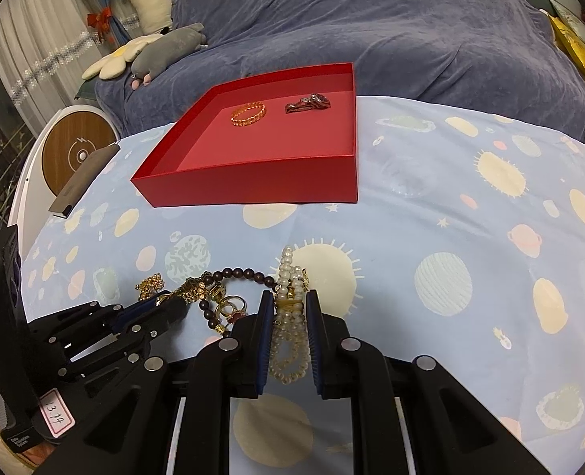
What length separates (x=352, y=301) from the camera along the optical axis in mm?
159

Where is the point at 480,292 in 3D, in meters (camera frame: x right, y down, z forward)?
(0.134, 0.040, 0.136)

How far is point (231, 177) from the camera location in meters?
0.204

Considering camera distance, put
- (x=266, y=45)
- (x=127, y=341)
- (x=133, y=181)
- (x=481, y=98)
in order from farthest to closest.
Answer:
(x=266, y=45), (x=481, y=98), (x=133, y=181), (x=127, y=341)

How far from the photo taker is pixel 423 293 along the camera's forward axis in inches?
5.86

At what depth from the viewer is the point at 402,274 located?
0.525 feet

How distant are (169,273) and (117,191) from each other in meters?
0.235

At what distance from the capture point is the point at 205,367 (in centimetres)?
6.4

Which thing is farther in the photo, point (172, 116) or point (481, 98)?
point (172, 116)

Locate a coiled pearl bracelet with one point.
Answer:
(289, 333)

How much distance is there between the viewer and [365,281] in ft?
0.538

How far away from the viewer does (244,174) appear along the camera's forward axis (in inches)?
7.83

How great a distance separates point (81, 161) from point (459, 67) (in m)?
1.518

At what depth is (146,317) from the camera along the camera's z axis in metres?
0.141

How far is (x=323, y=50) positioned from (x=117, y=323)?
2.625 feet

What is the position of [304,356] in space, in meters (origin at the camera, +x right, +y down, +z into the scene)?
(0.006, 0.059, 0.112)

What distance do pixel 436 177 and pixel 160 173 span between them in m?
0.314
